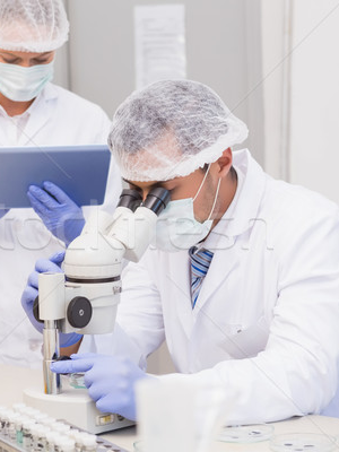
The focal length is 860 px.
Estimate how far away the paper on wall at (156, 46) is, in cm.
342.0
